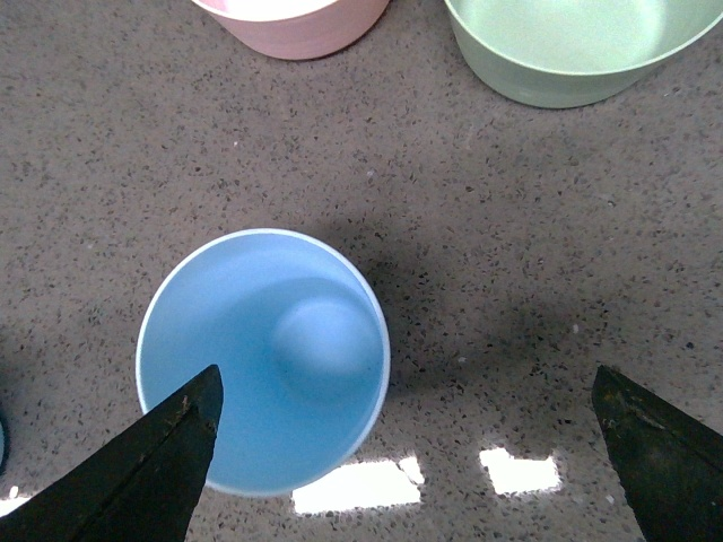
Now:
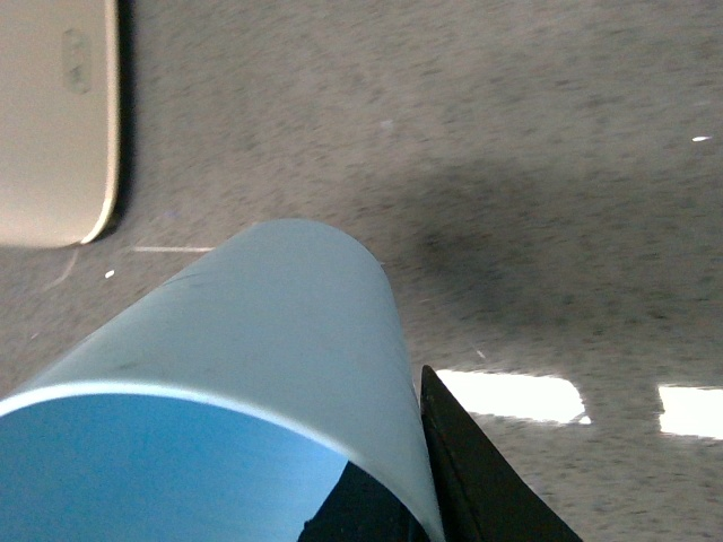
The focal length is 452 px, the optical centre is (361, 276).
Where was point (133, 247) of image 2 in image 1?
out of view
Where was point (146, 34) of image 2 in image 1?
out of view
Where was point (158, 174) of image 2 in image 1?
out of view
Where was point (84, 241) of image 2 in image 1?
out of view
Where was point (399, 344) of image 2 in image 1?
moved
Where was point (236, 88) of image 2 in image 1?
out of view
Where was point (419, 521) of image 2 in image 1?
on the gripper
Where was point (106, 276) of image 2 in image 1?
out of view
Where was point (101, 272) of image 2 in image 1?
out of view
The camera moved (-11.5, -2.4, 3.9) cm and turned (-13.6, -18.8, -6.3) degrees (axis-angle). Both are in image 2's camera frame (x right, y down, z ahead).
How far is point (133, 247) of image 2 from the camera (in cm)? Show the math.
In image 1: out of view, so can't triangulate
Depth by eye ~ 32.3 cm
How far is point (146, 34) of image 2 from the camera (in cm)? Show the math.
In image 1: out of view, so can't triangulate
Depth by eye ~ 30.5 cm
